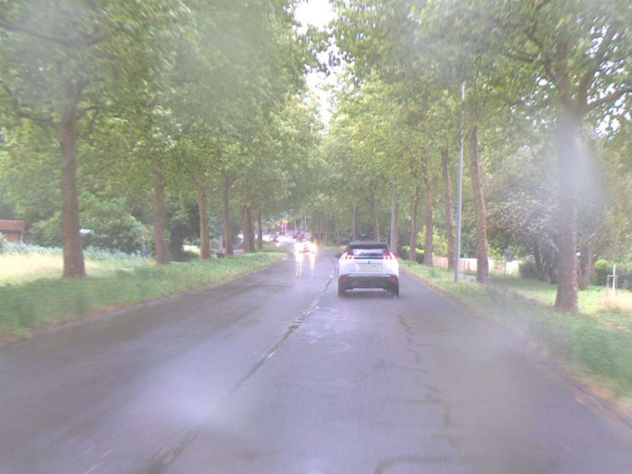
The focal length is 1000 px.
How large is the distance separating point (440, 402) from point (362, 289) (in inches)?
698

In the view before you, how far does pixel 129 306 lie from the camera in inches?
883

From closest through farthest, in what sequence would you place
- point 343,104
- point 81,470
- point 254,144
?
point 81,470
point 254,144
point 343,104

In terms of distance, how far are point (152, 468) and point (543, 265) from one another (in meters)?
71.1

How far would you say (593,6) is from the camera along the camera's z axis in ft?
62.0

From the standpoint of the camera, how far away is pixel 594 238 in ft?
196

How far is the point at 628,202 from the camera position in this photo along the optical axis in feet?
208

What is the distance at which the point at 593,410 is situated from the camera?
9545 mm

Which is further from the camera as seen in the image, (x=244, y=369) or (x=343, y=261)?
(x=343, y=261)

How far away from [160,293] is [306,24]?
25.9 feet

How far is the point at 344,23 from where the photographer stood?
29942 mm

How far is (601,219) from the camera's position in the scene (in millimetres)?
65815

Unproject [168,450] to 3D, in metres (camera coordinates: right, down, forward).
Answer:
(-1.09, 1.52, 7.60)

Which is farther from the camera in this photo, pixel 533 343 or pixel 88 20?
pixel 88 20

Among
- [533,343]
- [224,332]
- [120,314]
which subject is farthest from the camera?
[120,314]

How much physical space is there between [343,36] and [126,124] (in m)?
16.9

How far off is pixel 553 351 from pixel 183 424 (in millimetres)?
6562

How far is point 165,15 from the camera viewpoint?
71.1ft

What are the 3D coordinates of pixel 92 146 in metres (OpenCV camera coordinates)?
(-7.81, -3.03, 36.07)

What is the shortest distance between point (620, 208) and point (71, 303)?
4934cm

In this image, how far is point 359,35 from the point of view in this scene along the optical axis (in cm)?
2675

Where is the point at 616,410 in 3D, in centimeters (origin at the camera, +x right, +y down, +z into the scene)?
(289, 159, 937)

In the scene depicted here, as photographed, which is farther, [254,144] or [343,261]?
[254,144]
